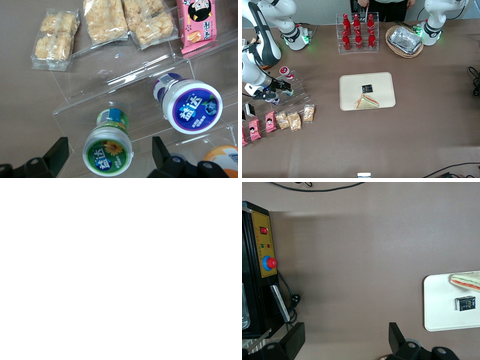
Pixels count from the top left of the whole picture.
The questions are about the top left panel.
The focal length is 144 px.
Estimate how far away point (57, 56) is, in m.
0.252
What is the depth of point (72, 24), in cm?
26.3
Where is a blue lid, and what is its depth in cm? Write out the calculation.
Pixel: (192, 106)
Endpoints: (163, 108), (222, 108)
Size in pixels = 222 - 163 = 59 px
Physical size ≈ 5.6 cm
Depth = focal length × physical size / size in pixels = 144 × 5.6 / 59 = 13.7 cm
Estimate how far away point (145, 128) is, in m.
0.330
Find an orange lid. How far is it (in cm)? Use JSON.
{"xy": [222, 155], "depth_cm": 15.7}
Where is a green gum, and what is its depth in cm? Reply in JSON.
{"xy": [108, 151], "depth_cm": 15.3}
